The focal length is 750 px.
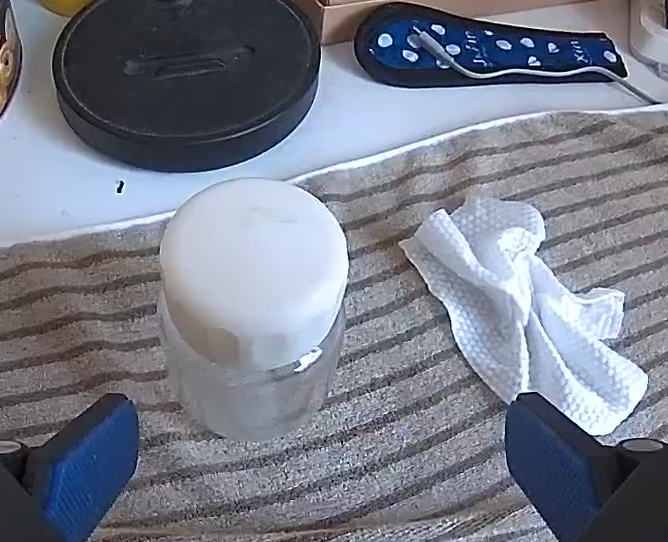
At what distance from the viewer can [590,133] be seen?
447 millimetres

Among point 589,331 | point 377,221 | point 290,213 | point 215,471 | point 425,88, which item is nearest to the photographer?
point 290,213

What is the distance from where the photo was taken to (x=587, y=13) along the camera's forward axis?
1.744 feet

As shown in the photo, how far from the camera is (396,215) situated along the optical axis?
39.9 centimetres

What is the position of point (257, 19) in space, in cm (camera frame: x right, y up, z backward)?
(-4.7, 15.3, -43.9)

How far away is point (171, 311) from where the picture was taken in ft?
0.83

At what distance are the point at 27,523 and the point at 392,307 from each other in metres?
0.30

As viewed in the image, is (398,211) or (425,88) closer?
(398,211)

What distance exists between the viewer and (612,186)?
1.408ft

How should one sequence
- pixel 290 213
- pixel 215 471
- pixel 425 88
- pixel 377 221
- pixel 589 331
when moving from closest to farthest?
pixel 290 213 → pixel 215 471 → pixel 589 331 → pixel 377 221 → pixel 425 88

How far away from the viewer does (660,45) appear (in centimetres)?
48.7

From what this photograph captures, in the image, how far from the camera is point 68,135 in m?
0.41

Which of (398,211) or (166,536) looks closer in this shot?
(166,536)

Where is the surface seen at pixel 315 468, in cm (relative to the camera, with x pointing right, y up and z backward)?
(-0.8, -8.6, -32.0)

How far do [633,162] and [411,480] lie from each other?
253mm

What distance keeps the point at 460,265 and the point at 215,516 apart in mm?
162

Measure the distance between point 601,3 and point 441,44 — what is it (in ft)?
0.56

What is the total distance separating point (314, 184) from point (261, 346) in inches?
6.67

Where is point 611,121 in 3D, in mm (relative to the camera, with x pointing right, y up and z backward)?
(176, 93, -445)

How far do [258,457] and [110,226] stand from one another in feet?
0.48

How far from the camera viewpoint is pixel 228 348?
24.9 cm

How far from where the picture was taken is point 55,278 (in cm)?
35.4

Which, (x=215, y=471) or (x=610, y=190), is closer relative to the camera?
(x=215, y=471)
